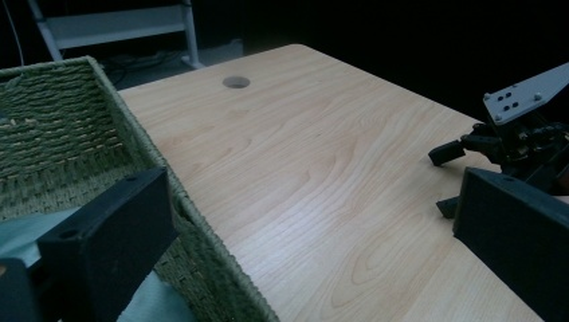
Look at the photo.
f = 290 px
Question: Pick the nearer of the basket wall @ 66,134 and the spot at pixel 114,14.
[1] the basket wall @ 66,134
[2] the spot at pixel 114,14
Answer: [1]

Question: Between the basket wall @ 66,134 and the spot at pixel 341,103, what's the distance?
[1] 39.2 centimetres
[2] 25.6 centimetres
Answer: [1]

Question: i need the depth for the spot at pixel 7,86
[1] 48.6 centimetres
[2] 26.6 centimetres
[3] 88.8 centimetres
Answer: [2]

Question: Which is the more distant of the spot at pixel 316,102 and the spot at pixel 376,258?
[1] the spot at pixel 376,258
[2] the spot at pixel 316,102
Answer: [2]

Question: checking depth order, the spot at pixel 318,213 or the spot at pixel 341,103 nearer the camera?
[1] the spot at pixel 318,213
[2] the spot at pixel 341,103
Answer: [1]

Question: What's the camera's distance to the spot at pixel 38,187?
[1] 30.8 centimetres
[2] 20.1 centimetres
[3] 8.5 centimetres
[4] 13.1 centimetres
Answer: [1]

